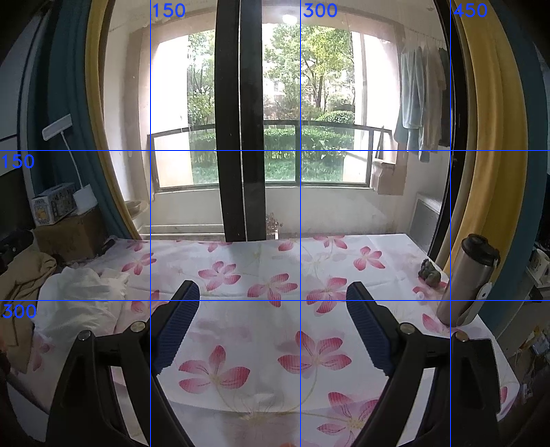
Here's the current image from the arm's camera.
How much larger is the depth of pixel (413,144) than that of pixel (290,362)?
Estimated 30.5 inches.

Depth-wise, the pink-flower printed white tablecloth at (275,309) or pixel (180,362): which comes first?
Pixel (180,362).

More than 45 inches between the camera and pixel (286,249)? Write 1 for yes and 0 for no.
0

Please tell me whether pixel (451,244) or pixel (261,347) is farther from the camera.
My answer is pixel (451,244).

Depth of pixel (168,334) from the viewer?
Maybe 2.8 inches.

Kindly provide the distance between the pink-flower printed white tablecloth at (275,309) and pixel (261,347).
Looks like 3.3 inches.

